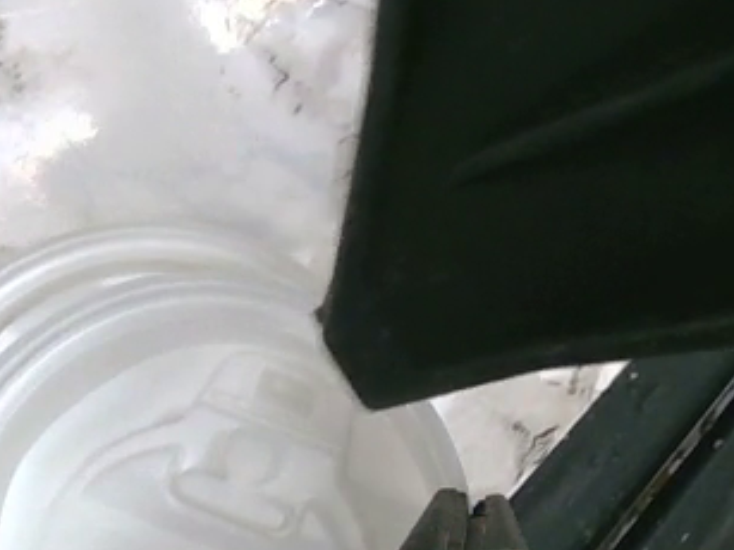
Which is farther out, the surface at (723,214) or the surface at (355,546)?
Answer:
The surface at (355,546).
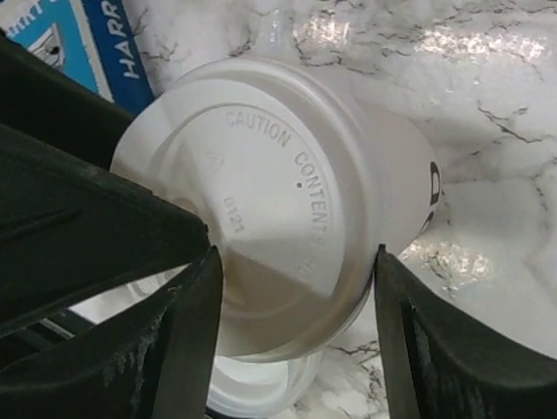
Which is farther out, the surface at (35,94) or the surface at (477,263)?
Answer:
The surface at (477,263).
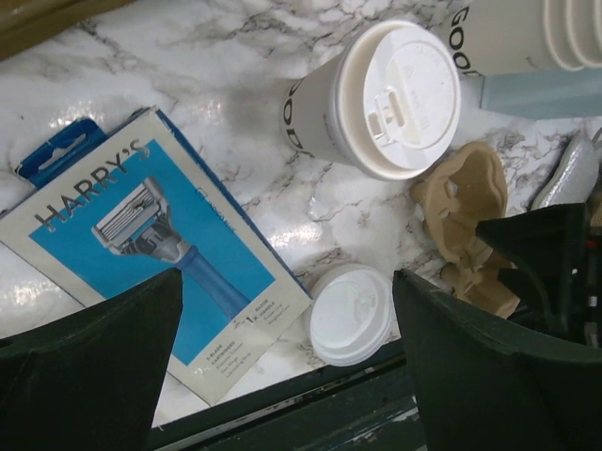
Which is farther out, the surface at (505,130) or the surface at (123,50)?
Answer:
The surface at (505,130).
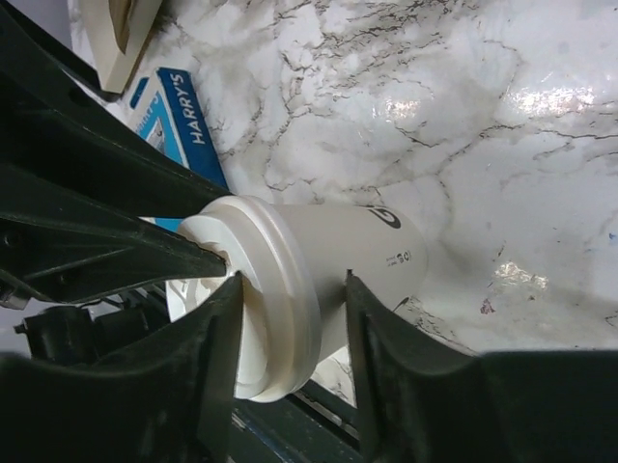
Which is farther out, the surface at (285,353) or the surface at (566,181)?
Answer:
The surface at (566,181).
